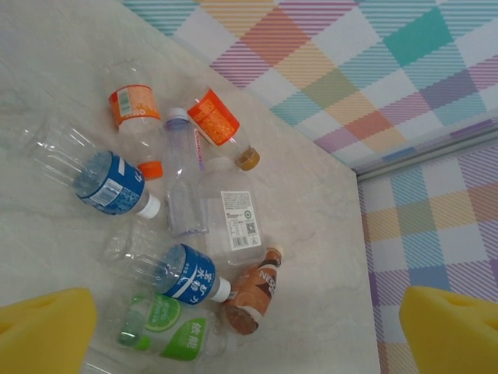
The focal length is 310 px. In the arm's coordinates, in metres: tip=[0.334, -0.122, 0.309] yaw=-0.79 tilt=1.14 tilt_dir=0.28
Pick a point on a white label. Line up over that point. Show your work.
White label: pixel (237, 202)
Going straight down, the gripper lands at: (15, 331)
Error right in the image ≈ 0.217 m
Error up in the image ≈ 0.174 m
Image right, in the arm's axes = (cos(yaw), sin(yaw)) = (cos(-0.79), sin(-0.79)) = (0.704, -0.710)
Image up, in the arm's axes = (-sin(yaw), cos(yaw)) = (0.710, 0.704)
Move = error right × image right + error up × image up = 0.217 × (0.704, -0.710) + 0.174 × (0.710, 0.704) = (0.276, -0.032) m
New position = tip + move = (0.334, -0.122) + (0.276, -0.032) = (0.610, -0.154) m
Distance to move = √(0.276² + (-0.032)²) = 0.278 m
Lined up before the move (within 0.02 m)? 0.278 ≥ 0.02, so no
